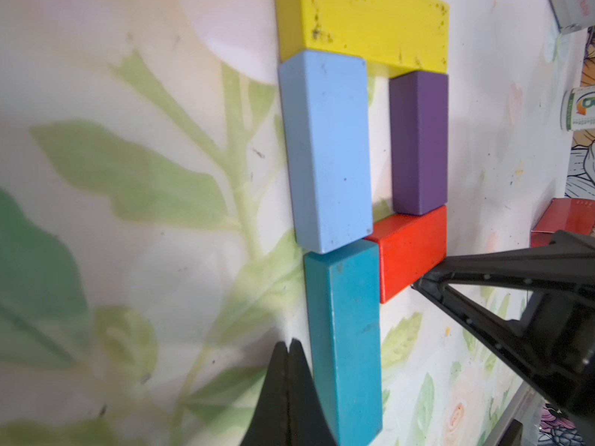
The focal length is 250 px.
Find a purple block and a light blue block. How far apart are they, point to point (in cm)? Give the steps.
Purple block: pixel (419, 88), depth ~ 11.2 cm
Light blue block: pixel (322, 79), depth ~ 8.1 cm
Difference in the image plane ~ 4.9 cm
Depth difference = 11.2 - 8.1 = 3.1 cm
Total distance = sqrt(difference in the image plane**2 + depth difference**2) = sqrt(4.9**2 + 3.1**2) = 5.8 cm
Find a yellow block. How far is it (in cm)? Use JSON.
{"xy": [392, 30], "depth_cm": 9.7}
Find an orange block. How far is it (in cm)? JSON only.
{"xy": [409, 238], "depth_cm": 12.0}
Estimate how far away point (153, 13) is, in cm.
6.5
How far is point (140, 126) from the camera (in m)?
0.07
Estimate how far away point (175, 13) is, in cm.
6.7
